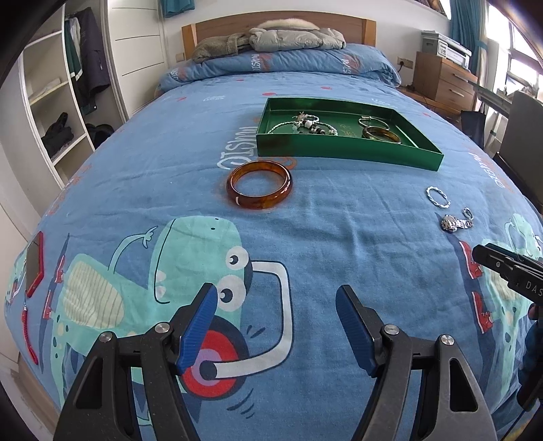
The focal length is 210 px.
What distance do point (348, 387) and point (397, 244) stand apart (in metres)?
0.139

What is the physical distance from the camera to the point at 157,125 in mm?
458

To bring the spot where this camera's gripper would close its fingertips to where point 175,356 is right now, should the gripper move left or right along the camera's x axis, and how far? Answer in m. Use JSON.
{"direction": "left", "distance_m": 0.038}

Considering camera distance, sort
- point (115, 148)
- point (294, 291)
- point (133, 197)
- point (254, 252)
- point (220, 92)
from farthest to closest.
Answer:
point (220, 92)
point (115, 148)
point (133, 197)
point (254, 252)
point (294, 291)

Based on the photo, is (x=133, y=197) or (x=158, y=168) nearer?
(x=133, y=197)

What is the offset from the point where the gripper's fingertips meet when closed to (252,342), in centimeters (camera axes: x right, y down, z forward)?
(-1.8, 5.0, 1.2)

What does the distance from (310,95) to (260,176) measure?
0.440 m

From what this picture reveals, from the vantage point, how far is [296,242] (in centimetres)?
19.4

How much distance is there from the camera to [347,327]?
9.4cm

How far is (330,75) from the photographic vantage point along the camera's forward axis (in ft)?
2.989

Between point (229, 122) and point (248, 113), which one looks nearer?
point (229, 122)

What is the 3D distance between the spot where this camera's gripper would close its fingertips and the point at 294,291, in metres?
0.042

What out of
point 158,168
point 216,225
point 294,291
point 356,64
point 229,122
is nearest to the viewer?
point 294,291

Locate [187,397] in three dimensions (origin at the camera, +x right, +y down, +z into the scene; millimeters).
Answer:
(-68, 128, 111)

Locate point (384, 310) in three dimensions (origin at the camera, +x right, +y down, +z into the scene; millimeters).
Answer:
(90, 66, 148)

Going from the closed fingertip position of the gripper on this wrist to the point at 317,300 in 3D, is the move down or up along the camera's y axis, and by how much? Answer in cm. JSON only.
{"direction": "down", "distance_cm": 2.1}

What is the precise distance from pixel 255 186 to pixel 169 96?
3.192 feet

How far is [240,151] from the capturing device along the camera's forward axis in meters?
0.293

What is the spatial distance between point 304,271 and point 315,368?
8.2 centimetres

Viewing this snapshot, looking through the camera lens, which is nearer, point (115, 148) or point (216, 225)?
point (216, 225)

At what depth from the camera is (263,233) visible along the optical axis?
0.201 metres

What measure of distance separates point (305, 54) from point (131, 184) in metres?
1.236

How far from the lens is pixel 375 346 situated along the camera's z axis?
0.215 feet

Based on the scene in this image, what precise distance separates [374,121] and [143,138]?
552 mm

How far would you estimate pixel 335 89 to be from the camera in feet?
2.048

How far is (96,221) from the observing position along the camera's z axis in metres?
0.233

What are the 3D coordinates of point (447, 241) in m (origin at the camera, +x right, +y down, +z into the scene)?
(0.194, 0.011, 0.178)
